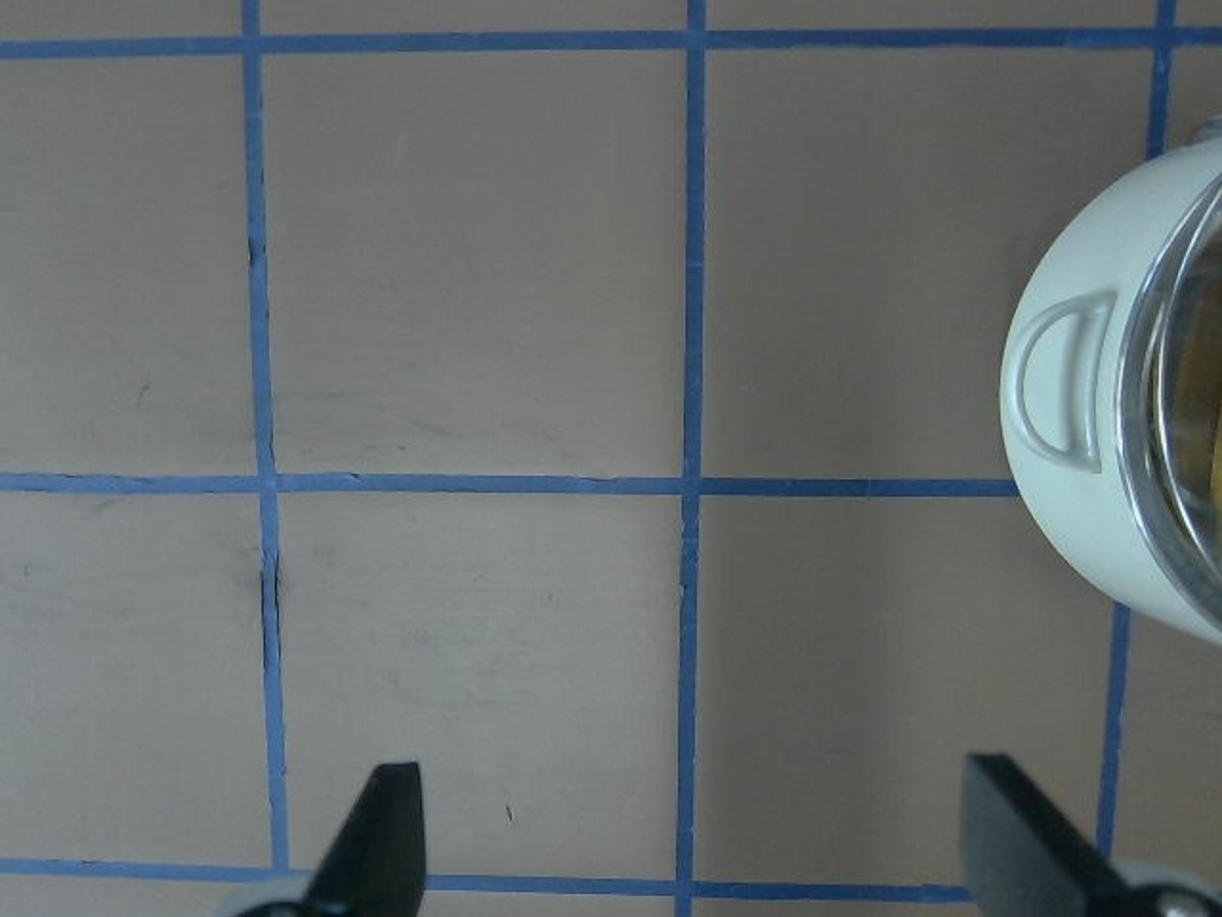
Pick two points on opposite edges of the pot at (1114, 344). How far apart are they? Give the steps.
Physical span ≈ 18.9 cm
Edge pixels: (1111, 186), (1111, 595)
Span in the image = 595 − 186 = 409 px
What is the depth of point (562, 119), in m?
0.472
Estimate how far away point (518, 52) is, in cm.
47.0
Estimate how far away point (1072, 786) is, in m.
0.499
